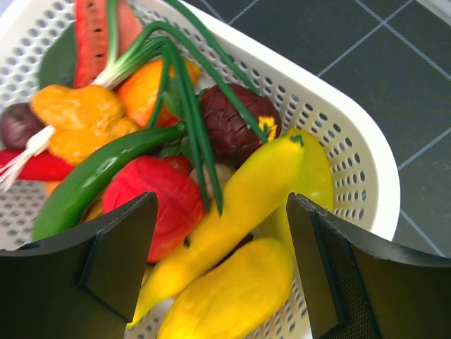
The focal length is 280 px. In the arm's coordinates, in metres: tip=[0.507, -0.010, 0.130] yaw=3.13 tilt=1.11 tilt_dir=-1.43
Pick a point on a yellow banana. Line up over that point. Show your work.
Yellow banana: at (243, 198)
Going straight down, the gripper lands at: (231, 205)
Gap right in the image ≈ 0.009 m
Gap up in the image ≈ 0.004 m
Image right, in the arm's axes = (cos(yaw), sin(yaw)) = (cos(3.13), sin(3.13)) = (-1.000, 0.012)
Image up, in the arm's axes = (-sin(yaw), cos(yaw)) = (-0.012, -1.000)
Move = gap right · image right + gap up · image up = 0.009 · (-1.000, 0.012) + 0.004 · (-0.012, -1.000) = (-0.009, -0.004) m
New position = tip + move = (0.507, -0.010) + (-0.009, -0.004) = (0.498, -0.014) m
Distance to move = √((-0.009)² + (-0.004)²) = 0.010 m
Lined up before the move (within 0.02 m)? 0.010 < 0.02, so yes
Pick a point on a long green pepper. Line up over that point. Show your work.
Long green pepper: at (91, 185)
Going straight down, the gripper lands at: (231, 205)
Gap right in the image ≈ -0.103 m
Gap up in the image ≈ 0.016 m
Image right, in the arm's axes = (cos(yaw), sin(yaw)) = (cos(3.13), sin(3.13)) = (-1.000, 0.012)
Image up, in the arm's axes = (-sin(yaw), cos(yaw)) = (-0.012, -1.000)
Move = gap right · image right + gap up · image up = -0.103 · (-1.000, 0.012) + 0.016 · (-0.012, -1.000) = (0.103, -0.017) m
New position = tip + move = (0.507, -0.010) + (0.103, -0.017) = (0.610, -0.027) m
Distance to move = √(0.103² + (-0.017)²) = 0.104 m
Lined up before the move (within 0.02 m)? 0.104 ≥ 0.02, so no
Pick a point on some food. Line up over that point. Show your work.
Food: at (225, 304)
Going straight down, the gripper lands at: (231, 205)
Gap right in the image ≈ -0.005 m
Gap up in the image ≈ -0.058 m
Image right, in the arm's axes = (cos(yaw), sin(yaw)) = (cos(3.13), sin(3.13)) = (-1.000, 0.012)
Image up, in the arm's axes = (-sin(yaw), cos(yaw)) = (-0.012, -1.000)
Move = gap right · image right + gap up · image up = -0.005 · (-1.000, 0.012) + (-0.058) · (-0.012, -1.000) = (0.006, 0.058) m
New position = tip + move = (0.507, -0.010) + (0.006, 0.058) = (0.513, 0.048) m
Distance to move = √(0.006² + 0.058²) = 0.058 m
Lined up before the move (within 0.02 m)? 0.058 ≥ 0.02, so no
